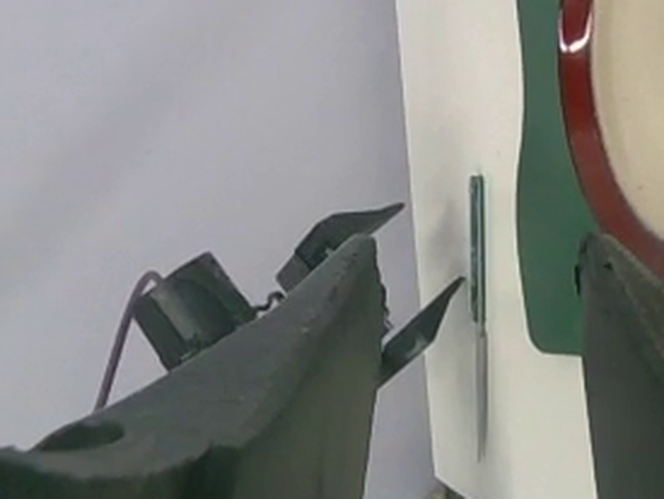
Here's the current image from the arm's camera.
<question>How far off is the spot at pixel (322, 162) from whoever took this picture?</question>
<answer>Around 1028 millimeters.</answer>
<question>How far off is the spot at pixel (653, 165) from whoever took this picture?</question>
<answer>Around 406 millimeters.</answer>
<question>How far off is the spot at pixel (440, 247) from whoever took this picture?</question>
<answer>Around 850 millimeters.</answer>
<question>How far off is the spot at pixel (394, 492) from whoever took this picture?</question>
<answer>Around 1024 millimeters.</answer>
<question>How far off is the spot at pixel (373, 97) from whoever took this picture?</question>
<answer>Around 1037 millimeters.</answer>
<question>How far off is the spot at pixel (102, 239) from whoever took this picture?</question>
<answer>Around 1001 millimeters.</answer>
